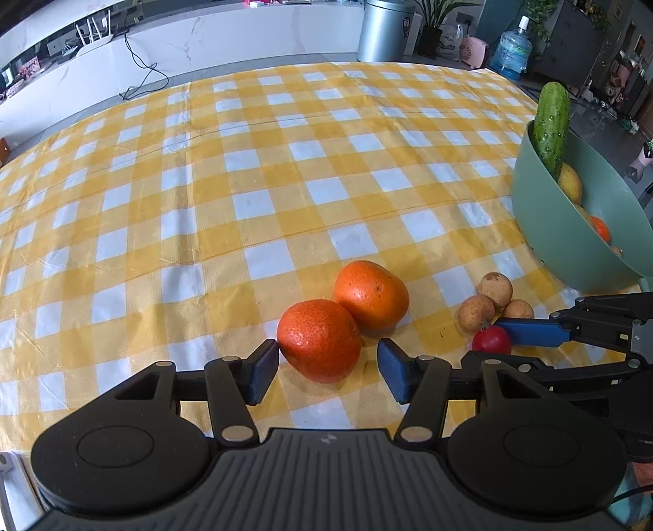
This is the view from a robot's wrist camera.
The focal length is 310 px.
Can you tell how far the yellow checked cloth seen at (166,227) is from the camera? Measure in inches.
8.3
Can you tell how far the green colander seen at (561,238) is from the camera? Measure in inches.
7.3
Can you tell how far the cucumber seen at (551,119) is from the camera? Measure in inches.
7.8
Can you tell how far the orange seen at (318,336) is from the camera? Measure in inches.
5.5
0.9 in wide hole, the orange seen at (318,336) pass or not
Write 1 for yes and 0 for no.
0
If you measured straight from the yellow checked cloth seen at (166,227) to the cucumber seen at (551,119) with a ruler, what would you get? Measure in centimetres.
35.1
